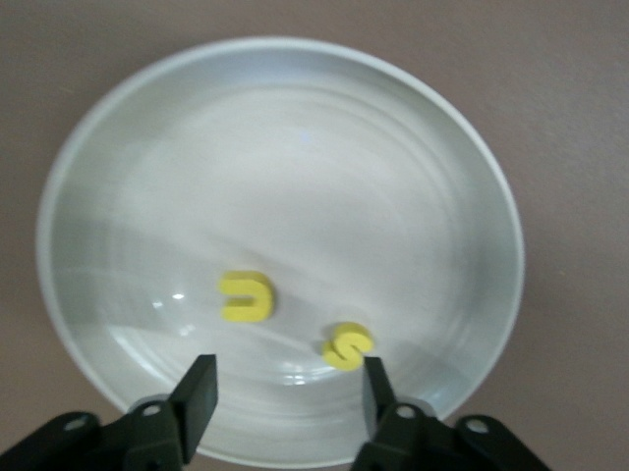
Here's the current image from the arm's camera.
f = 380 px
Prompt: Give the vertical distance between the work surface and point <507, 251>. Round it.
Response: 2 cm

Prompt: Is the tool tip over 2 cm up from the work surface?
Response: yes

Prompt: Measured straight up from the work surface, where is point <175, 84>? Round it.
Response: 2 cm

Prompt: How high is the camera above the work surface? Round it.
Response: 16 cm

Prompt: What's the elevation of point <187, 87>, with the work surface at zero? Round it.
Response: 2 cm

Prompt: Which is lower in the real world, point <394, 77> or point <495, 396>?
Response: point <495, 396>

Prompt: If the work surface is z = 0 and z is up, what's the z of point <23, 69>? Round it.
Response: 0 cm

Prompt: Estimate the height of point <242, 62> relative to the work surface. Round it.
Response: 2 cm

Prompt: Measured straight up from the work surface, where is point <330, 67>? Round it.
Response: 2 cm

